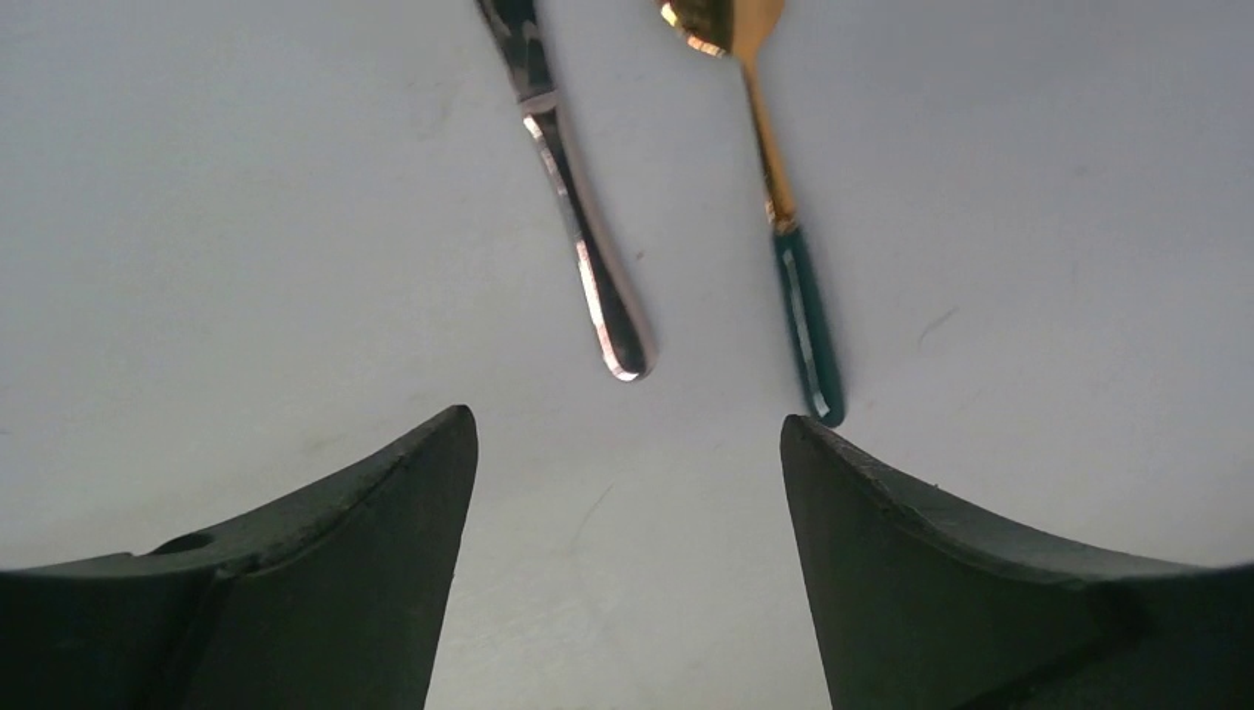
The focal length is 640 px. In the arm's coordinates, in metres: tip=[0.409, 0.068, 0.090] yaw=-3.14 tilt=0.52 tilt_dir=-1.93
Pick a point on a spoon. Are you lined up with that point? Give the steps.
Spoon: pixel (725, 28)
Where the gripper would land: (580, 322)
Error right in the picture ≈ 0.045 m
Error up in the picture ≈ 0.091 m
Picture right, in the arm's axes = (cos(yaw), sin(yaw)) = (cos(-3.14), sin(-3.14)) = (-1.000, -0.002)
Picture up, in the arm's axes = (-sin(yaw), cos(yaw)) = (0.002, -1.000)
Move = error right × picture right + error up × picture up = 0.045 × (-1.000, -0.002) + 0.091 × (0.002, -1.000) = (-0.045, -0.091) m
Target = tip + move = (0.409, 0.068) + (-0.045, -0.091) = (0.364, -0.023) m
Length of the move = √((-0.045)² + (-0.091)²) = 0.102 m
Lined up (within 0.02 m)? 0.102 ≥ 0.02, so no
